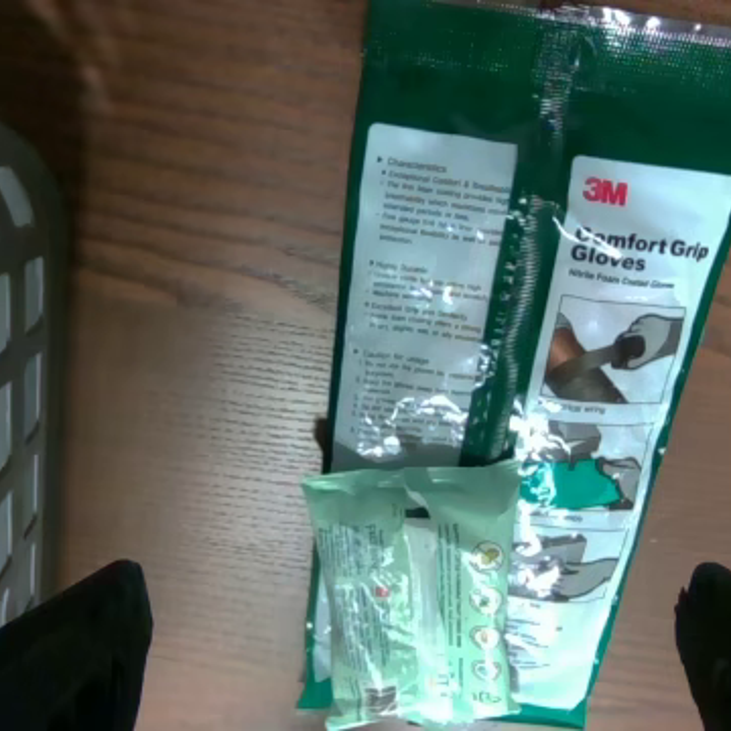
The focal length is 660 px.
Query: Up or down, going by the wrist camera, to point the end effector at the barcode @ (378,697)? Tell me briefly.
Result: The gripper should go down.
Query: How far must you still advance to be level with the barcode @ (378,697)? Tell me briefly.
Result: The barcode @ (378,697): 115 millimetres.
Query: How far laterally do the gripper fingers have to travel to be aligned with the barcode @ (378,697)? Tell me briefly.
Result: That's 12 millimetres to the left.
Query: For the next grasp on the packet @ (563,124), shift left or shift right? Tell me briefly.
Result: Pretty sure it's right.
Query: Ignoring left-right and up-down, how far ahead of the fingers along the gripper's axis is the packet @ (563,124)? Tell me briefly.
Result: Roughly 163 millimetres ahead of the tips.
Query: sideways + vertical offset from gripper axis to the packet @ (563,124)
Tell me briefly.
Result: It's 52 millimetres to the right and 48 millimetres up.
